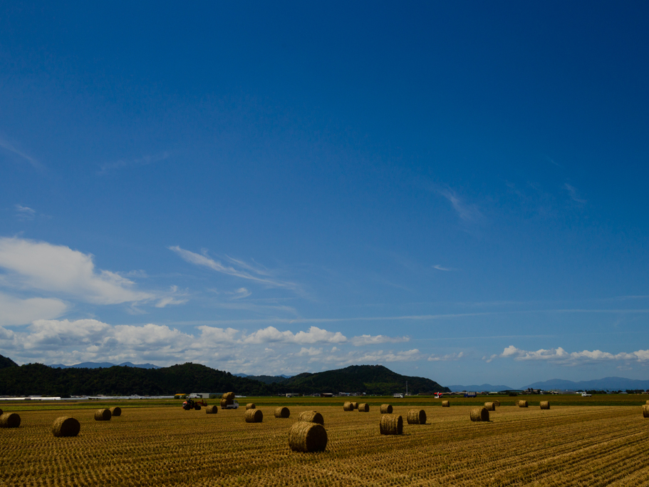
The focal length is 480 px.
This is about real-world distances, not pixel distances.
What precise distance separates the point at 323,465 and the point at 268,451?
12.9 feet

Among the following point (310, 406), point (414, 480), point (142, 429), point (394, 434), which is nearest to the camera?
point (414, 480)

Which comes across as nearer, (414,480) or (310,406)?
(414,480)

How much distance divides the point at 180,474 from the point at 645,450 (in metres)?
18.3

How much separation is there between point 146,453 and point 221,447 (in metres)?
3.29

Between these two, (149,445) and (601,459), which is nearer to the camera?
(601,459)

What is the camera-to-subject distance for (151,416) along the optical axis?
158ft

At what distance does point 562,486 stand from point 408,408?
51.5 m

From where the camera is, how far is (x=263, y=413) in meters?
52.2

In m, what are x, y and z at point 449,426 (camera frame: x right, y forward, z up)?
(8.31, 31.60, -12.15)

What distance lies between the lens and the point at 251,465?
17021mm

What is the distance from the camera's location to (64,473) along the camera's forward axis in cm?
1621

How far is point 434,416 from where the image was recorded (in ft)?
137

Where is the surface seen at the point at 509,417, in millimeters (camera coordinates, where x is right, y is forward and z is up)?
(15659, 40214, -14790)

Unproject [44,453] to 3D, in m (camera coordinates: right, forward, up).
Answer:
(-11.90, 20.80, -9.01)

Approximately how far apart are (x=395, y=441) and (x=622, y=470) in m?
10.5

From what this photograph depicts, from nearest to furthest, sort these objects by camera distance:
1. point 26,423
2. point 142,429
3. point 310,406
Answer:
1. point 142,429
2. point 26,423
3. point 310,406

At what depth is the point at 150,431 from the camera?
102ft

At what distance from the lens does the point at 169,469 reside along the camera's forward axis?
54.0 feet

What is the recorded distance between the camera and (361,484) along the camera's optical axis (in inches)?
558

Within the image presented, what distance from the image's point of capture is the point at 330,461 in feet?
58.8

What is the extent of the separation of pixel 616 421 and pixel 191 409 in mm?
47235
